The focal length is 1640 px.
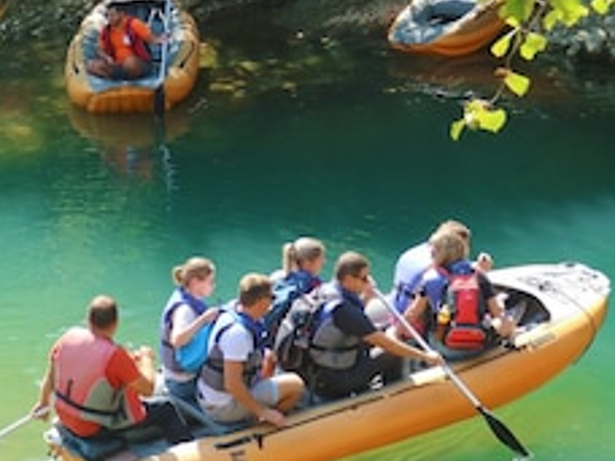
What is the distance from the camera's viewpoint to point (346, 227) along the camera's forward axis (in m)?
12.2

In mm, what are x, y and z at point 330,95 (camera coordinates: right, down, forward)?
(222, -1309, 15891)

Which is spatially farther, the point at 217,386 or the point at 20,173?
the point at 20,173

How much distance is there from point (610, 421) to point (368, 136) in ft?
18.6

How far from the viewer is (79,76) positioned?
15375 mm

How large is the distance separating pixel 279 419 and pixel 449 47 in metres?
8.54

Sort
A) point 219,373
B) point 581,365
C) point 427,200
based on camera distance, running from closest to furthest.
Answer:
point 219,373, point 581,365, point 427,200

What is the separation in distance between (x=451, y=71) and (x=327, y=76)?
4.12ft

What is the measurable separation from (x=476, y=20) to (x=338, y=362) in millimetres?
8096

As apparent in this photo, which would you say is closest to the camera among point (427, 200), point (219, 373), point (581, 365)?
point (219, 373)

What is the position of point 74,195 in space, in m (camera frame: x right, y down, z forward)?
(-1.87, -0.28, 13.15)

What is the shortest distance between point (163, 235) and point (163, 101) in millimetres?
3107

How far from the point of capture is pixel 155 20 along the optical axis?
17.0m

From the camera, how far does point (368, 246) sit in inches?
466

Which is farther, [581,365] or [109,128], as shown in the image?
[109,128]

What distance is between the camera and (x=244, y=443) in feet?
27.0

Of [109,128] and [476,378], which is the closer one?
[476,378]

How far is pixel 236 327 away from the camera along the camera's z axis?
801 centimetres

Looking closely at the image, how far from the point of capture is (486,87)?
1592 cm

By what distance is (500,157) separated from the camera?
45.4 feet

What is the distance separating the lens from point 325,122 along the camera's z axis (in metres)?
15.0

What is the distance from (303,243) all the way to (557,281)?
5.86 ft

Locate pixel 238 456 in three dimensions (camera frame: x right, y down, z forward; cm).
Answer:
(-34, 112, 818)
